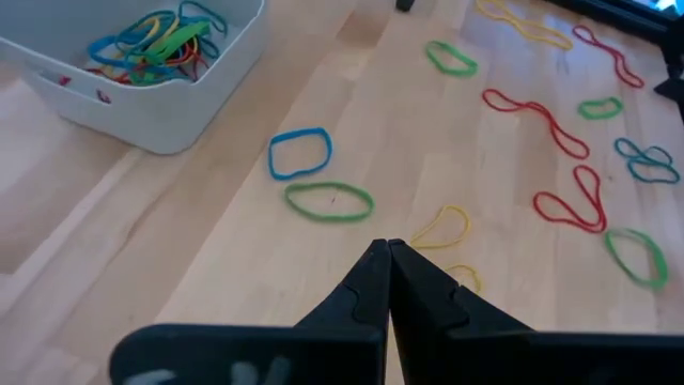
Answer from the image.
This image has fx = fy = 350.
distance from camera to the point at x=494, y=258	29.4 centimeters
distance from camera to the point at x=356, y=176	30.8 centimeters
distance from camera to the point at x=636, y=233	34.1 centimeters
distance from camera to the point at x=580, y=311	28.5 centimeters
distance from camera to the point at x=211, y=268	24.3 centimeters
